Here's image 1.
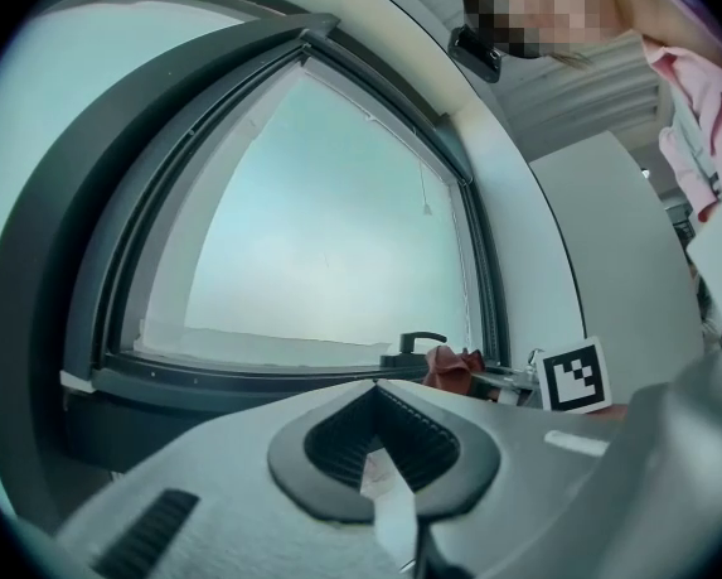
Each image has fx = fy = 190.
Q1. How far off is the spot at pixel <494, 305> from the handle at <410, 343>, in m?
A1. 0.426

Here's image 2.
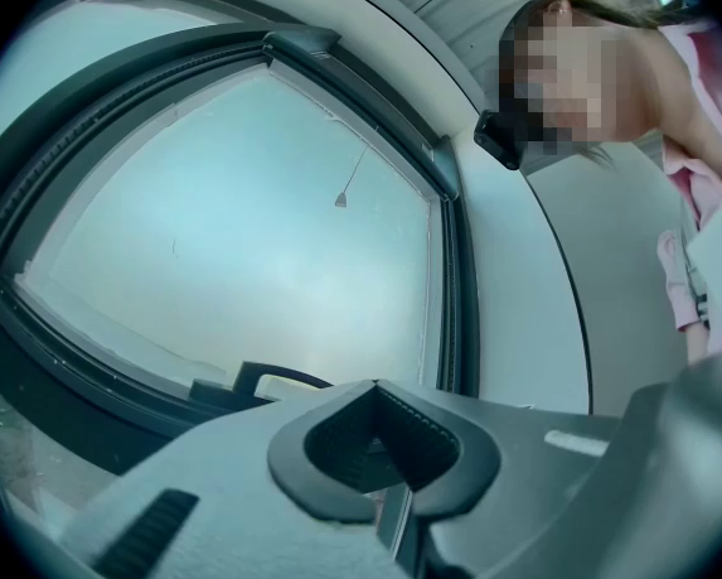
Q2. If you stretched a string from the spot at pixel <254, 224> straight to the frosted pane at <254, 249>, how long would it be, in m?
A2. 0.045

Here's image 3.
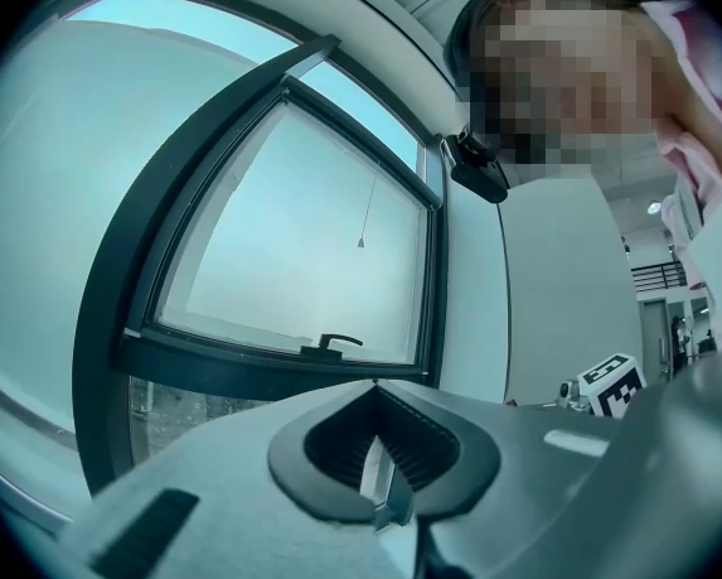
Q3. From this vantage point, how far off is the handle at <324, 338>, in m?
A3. 0.490

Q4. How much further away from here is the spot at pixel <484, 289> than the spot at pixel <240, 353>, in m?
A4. 0.321

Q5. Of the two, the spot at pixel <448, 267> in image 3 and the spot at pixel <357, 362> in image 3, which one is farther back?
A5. spot at pixel <448, 267> in image 3

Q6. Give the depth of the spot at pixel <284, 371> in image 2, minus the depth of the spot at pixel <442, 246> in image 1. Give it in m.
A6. -0.355

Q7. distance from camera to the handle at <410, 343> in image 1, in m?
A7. 0.338

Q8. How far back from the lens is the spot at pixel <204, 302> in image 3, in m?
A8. 0.357

